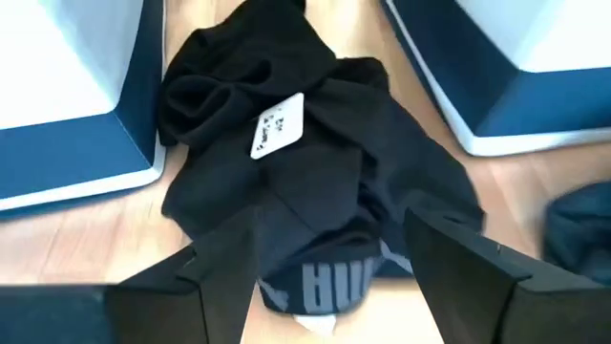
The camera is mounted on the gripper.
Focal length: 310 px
Between the surface at <462, 139> and the waistband @ <315, 281>, the greater distance from the camera belongs to the surface at <462, 139>.
The surface at <222, 141> appears at a camera distance of 20.7 centimetres.
The range from the camera to the surface at <304, 299> is 17.7 centimetres.
Ranking the surface at <235, 50> and the surface at <432, 237> by depth, the farther comes out as the surface at <235, 50>.
As far as I can tell, the surface at <247, 70> is 23.2 centimetres from the camera.
